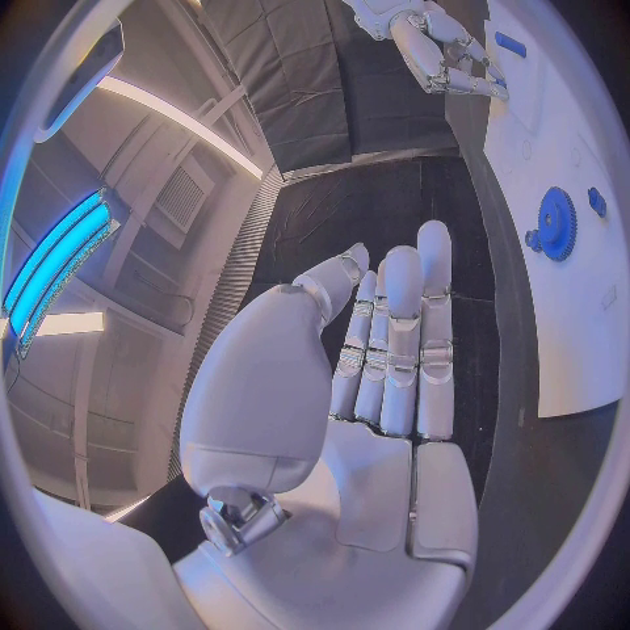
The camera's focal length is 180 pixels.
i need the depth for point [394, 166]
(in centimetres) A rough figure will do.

Close to 92 cm.

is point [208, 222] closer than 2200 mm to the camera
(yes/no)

yes

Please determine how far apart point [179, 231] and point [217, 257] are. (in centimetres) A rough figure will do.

About 51 cm apart.

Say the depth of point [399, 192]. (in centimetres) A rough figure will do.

Roughly 85 cm from the viewpoint.

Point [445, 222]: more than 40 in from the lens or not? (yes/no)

no

